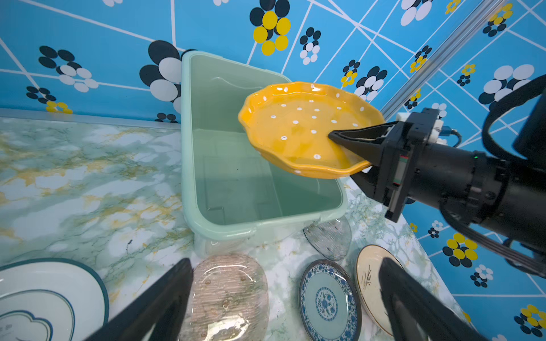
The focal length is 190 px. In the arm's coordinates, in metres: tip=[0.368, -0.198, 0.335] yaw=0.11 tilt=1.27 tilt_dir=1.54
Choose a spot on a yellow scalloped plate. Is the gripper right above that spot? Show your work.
Yellow scalloped plate: at (289, 115)
Where the gripper would land: (199, 329)
Error right in the picture ≈ 0.032 m
Error up in the picture ≈ 0.208 m
Picture right, in the arm's axes = (cos(yaw), sin(yaw)) = (cos(0.11), sin(0.11)) = (0.994, 0.110)
Picture up, in the arm's axes = (-sin(yaw), cos(yaw)) = (-0.110, 0.994)
Move = error right * picture right + error up * picture up = 0.032 * (0.994, 0.110) + 0.208 * (-0.110, 0.994) = (0.009, 0.210) m
New position = tip + move = (0.368, -0.198) + (0.009, 0.210) = (0.377, 0.012) m
Length of the move = sqrt(0.009^2 + 0.210^2) = 0.210 m
Lined up (within 0.02 m)? 0.210 >= 0.02, so no
